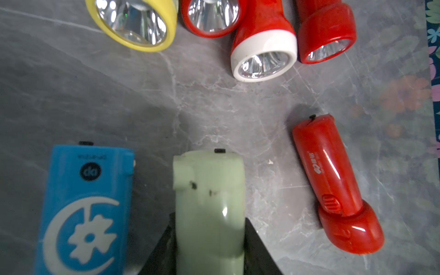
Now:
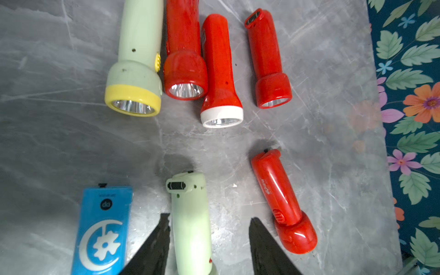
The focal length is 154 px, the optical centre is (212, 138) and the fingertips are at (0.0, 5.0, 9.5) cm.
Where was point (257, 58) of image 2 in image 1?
out of view
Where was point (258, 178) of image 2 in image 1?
[303, 153]
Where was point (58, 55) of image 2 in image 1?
out of view
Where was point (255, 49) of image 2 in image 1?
out of view
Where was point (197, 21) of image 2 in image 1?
out of view
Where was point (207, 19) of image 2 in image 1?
out of view
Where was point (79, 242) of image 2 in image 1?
[43, 232]
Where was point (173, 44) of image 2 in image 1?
out of view
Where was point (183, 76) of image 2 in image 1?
out of view
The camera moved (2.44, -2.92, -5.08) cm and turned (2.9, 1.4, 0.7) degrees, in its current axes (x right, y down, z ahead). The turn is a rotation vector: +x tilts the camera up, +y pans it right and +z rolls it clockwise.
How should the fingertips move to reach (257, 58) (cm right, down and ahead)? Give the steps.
Same point in image 1: out of view, so can't triangulate
Depth ≈ 20.9 cm
Right of the camera ≈ 6.0 cm
Down from the camera ≈ -10.2 cm
Offset = (right, down, depth) − fingertips = (6.0, -10.2, 20.9) − (0.0, 5.0, 9.5) = (6.0, -15.2, 11.4) cm
Between the fingers? no
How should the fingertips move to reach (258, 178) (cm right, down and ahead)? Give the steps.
Same point in image 1: (303, 153)
Lens distortion: small
With the camera's turn undone = (303, 153) rotated by (-2.9, -1.4, -0.7) degrees = (299, 160)
Disparity in x = 299 − 258 = 41 px
Pixels from centre = 299 − 212 = 87 px
Depth = (focal length × move right − pixels from centre × move ahead) / disparity = (154 × 2.44 − 87 × (-5.08)) / 41 = (375.76 − (-441.96)) / 41 = 817.72 / 41 = 19.9 cm
Right of the camera ≈ 5.9 cm
Down from the camera ≈ 4.9 cm
Offset = (right, down, depth) − fingertips = (5.9, 4.9, 19.9) − (0.0, 5.0, 9.5) = (5.9, -0.1, 10.4) cm
Between the fingers? no
